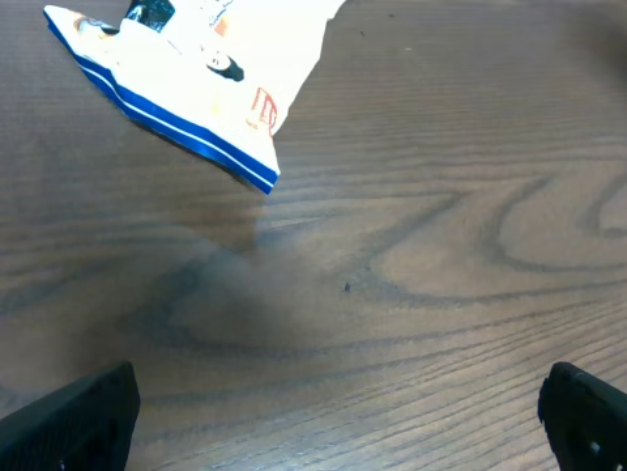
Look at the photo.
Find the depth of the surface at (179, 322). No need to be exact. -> approx. 21 cm
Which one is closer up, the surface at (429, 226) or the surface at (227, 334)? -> the surface at (227, 334)
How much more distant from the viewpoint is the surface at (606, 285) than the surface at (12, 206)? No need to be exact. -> approx. 7 cm
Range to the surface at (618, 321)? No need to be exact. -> approx. 28 cm
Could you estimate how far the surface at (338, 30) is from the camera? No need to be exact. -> approx. 31 cm
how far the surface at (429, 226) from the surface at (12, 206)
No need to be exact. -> approx. 23 cm
